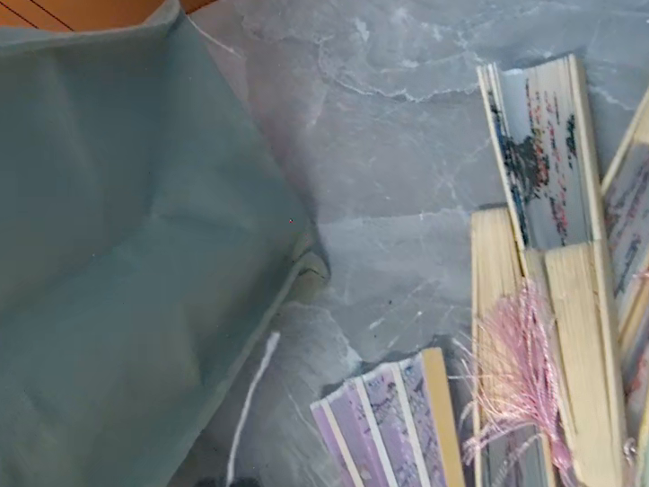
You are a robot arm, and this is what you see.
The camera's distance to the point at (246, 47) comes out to 0.53 meters.
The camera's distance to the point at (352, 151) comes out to 0.43 meters.
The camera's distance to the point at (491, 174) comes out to 0.37 meters.
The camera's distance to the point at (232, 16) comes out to 0.55 meters.
